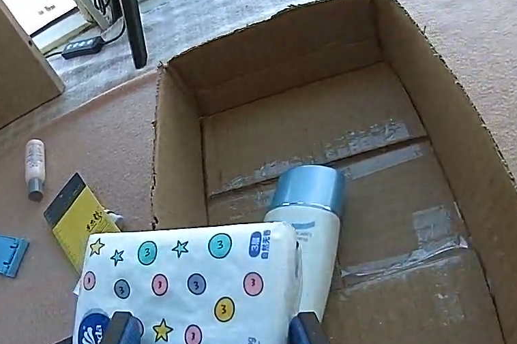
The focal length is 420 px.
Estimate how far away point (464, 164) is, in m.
0.195
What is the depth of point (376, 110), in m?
0.266
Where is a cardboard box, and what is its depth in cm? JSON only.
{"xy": [439, 300], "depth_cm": 19.3}
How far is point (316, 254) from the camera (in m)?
0.208
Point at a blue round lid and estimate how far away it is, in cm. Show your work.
Location: (303, 186)
Opposite edges: (277, 185), (344, 193)
Span in pixels = sqrt((344 - 277)**2 + (193 - 185)**2) = 67 px
True span ~ 3.9 cm
Depth = focal length * true span / span in pixels = 420 * 3.9 / 67 = 24.4 cm
